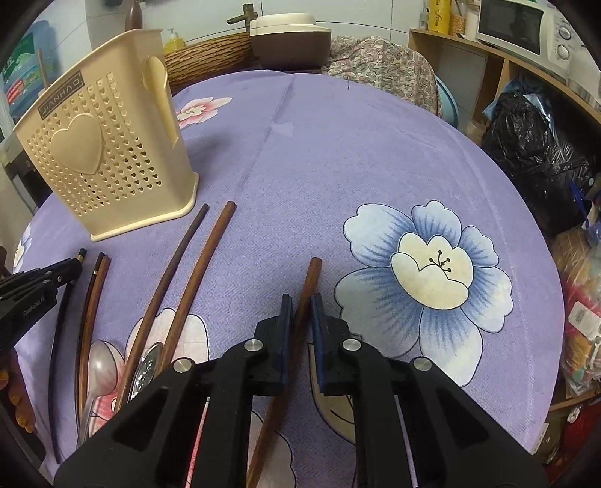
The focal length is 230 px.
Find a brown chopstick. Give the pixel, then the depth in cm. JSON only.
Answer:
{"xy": [309, 282], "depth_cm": 13.7}

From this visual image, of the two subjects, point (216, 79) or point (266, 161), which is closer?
point (266, 161)

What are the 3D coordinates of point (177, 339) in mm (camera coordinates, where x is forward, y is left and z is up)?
(118, 75, -59)

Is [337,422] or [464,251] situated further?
[464,251]

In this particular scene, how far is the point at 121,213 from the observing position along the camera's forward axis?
0.159 m

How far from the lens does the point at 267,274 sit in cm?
14.4

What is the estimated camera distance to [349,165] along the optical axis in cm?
20.6

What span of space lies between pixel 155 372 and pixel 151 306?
0.045 meters

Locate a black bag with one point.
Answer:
[533,158]

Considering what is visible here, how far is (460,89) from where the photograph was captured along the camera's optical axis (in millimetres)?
692

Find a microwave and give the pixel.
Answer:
(526, 26)

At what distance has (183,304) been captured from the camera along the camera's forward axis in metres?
0.129

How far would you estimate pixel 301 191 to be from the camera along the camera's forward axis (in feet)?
0.615

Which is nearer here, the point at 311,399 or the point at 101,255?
the point at 311,399

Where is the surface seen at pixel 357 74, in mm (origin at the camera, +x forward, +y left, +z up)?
(528, -163, 487)

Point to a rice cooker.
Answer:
(289,33)

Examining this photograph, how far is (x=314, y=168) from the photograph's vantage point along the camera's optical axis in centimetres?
20.6

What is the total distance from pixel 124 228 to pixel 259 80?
417 mm

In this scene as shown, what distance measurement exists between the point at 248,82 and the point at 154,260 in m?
0.434

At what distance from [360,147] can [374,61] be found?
51.5 cm

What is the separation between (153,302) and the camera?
0.130 m
